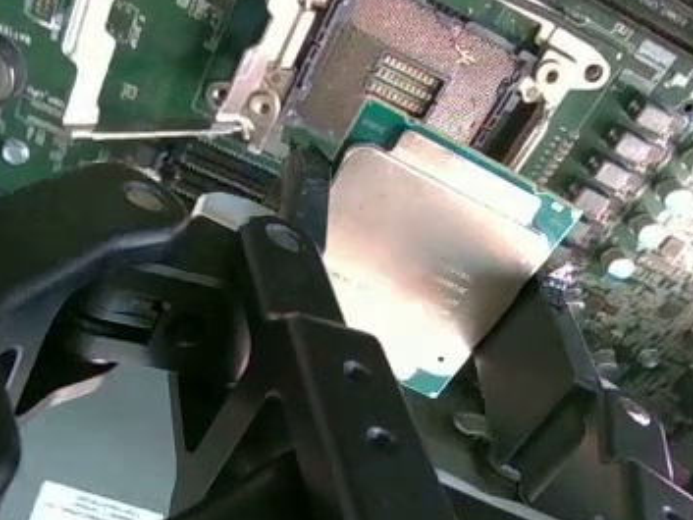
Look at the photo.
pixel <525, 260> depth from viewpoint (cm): 14.7
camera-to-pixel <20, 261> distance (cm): 8.3
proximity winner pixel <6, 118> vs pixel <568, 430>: pixel <568, 430>
